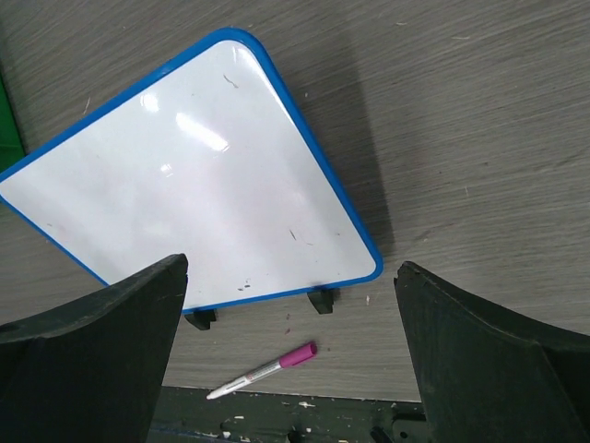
A string stretched from point (493, 69) to point (430, 425) would measure 0.254m.
Measured from the camera, point (493, 69) is 0.263m away.
As the crow flies, point (266, 399) to point (187, 59) is 0.346m.
The camera's distance to point (325, 171) comes out to 0.234m.
